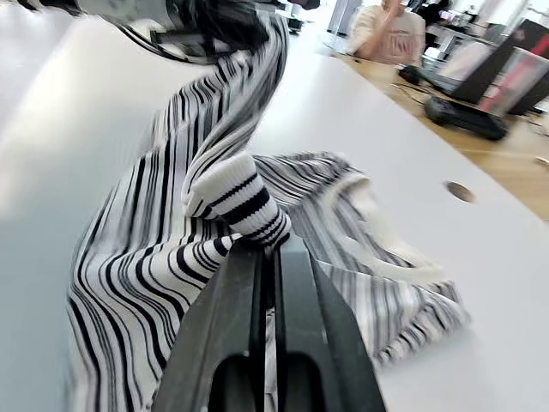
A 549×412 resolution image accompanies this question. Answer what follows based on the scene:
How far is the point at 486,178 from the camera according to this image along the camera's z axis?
43.9cm

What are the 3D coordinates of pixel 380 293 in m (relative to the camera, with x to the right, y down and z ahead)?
(0.089, 0.059, 0.214)

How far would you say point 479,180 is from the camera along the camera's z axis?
1.392ft

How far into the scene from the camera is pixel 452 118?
596 millimetres

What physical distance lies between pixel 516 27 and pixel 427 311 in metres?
0.877

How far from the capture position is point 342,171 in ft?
1.061

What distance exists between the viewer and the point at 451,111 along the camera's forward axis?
0.600 metres

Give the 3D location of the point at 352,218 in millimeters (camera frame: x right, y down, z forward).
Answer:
(85, -3, 277)

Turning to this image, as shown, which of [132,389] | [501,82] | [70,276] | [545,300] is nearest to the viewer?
[132,389]

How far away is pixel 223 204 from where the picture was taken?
75 millimetres

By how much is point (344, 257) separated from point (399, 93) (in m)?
0.659

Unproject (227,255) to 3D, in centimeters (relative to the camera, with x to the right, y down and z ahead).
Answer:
(-1.4, 1.0, 7.9)

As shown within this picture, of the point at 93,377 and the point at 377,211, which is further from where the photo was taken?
the point at 377,211

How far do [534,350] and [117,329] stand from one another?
0.324 metres

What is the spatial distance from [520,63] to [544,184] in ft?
1.187

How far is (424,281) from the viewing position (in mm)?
236

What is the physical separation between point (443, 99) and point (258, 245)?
0.740 metres

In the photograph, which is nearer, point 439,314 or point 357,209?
point 439,314

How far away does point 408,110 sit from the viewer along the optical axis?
0.619m

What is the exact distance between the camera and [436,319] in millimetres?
209

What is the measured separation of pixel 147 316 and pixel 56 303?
0.065 m

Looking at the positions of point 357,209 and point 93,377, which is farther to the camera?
point 357,209

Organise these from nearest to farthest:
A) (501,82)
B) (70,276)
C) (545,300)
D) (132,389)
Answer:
(132,389) < (70,276) < (545,300) < (501,82)
